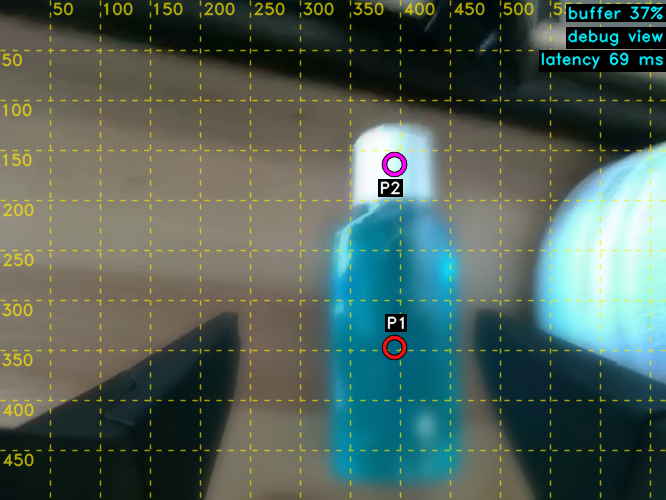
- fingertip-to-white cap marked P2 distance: 39 mm
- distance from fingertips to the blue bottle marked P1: 9 mm
